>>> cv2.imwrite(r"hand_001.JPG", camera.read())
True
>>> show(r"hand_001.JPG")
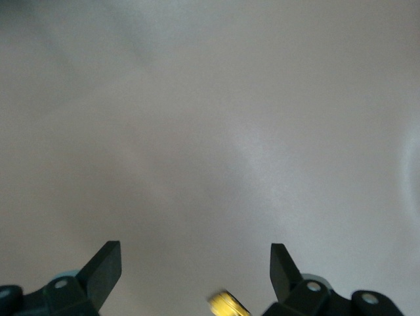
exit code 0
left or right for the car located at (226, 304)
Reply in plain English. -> To bring the tool in line with the car located at (226, 304), nudge it right.
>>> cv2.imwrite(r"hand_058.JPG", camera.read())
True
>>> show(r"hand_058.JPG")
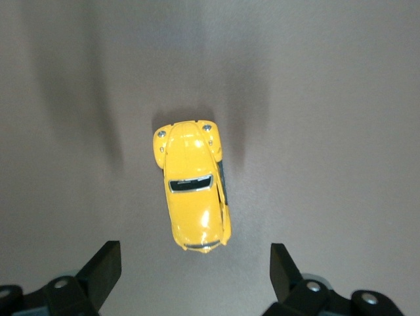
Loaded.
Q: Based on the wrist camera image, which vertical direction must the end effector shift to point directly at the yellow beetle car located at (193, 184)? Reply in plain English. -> Per the wrist feed, pointing the jaws at the yellow beetle car located at (193, 184) needs a move up.
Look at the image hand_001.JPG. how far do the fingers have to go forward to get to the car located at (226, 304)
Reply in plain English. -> The forward distance from the fingertips along the gripper's axis to the car located at (226, 304) is 326 mm.
